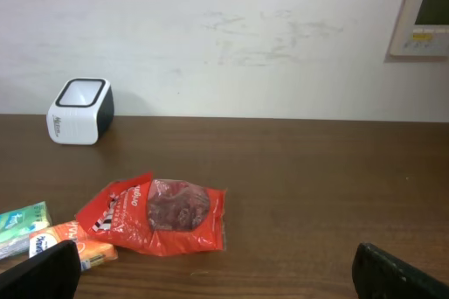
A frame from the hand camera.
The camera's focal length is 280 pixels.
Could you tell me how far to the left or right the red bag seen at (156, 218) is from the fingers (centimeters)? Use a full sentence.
The left-right offset of the red bag seen at (156, 218) with respect to the end effector is 6.4 cm left.
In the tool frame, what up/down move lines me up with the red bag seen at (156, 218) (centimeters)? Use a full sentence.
In the end effector's frame, the vertical correction needed to align with the red bag seen at (156, 218) is 12.0 cm down.
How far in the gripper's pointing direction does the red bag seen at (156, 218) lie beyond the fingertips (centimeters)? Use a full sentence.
The red bag seen at (156, 218) lies ahead of the gripper tips, along the gripper axis, by 17.7 cm.
